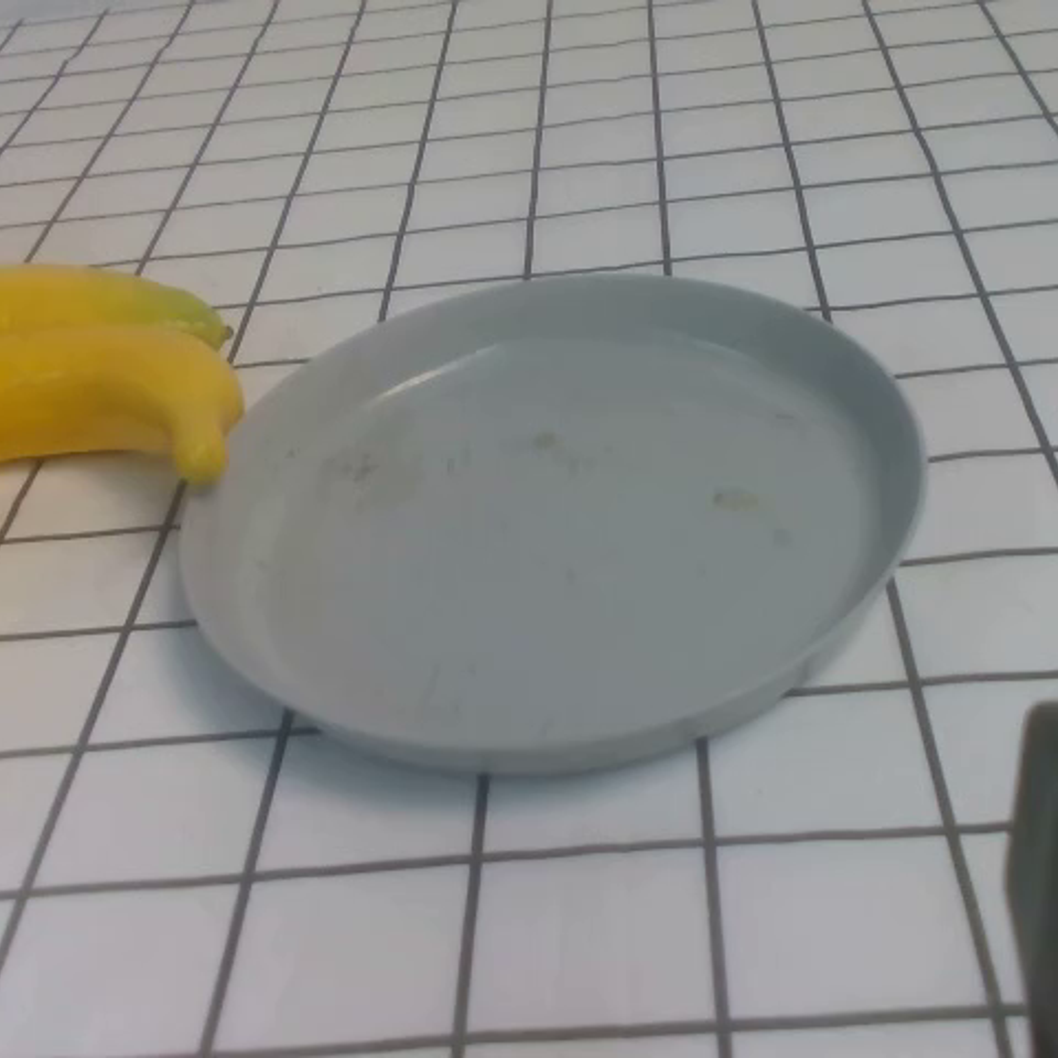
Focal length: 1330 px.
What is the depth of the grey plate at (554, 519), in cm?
33.1
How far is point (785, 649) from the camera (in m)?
0.311
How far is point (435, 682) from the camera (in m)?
0.318
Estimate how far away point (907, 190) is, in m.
0.476
